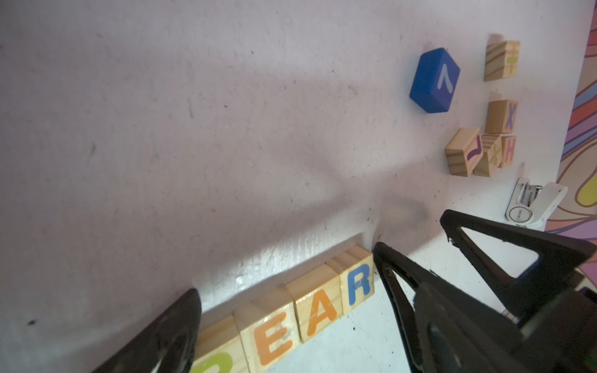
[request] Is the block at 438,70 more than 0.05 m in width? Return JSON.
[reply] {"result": false}
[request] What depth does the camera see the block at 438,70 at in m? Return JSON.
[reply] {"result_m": 0.140}
